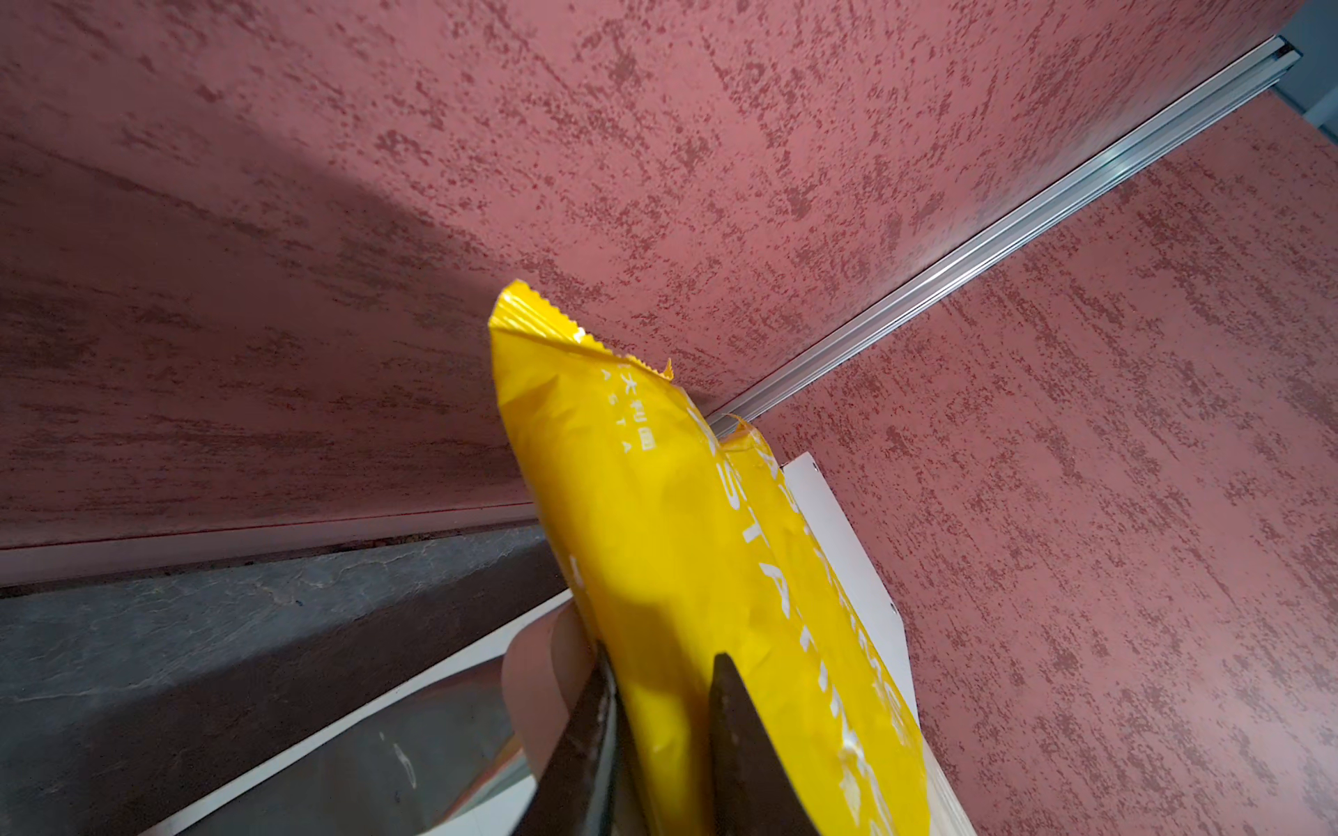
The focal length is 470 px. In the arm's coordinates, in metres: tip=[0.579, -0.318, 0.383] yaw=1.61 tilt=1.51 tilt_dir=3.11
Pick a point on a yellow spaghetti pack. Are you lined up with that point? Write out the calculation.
Yellow spaghetti pack: pixel (643, 564)
Going straight down, the gripper lands at: (660, 687)
Gap right in the image ≈ -0.019 m
Gap up in the image ≈ 0.011 m
Image right, in the arm's axes = (cos(yaw), sin(yaw)) = (cos(1.61), sin(1.61)) = (-0.039, 0.999)
Image up, in the arm's axes = (-sin(yaw), cos(yaw)) = (-0.999, -0.039)
Move = gap right * image right + gap up * image up = -0.019 * (-0.039, 0.999) + 0.011 * (-0.999, -0.039) = (-0.010, -0.019) m
Goal = tip + move = (0.579, -0.318) + (-0.010, -0.019) = (0.569, -0.337) m
Length of the move = sqrt((-0.010)^2 + (-0.019)^2) = 0.021 m
Lined up (within 0.02 m)? 0.021 >= 0.02, so no
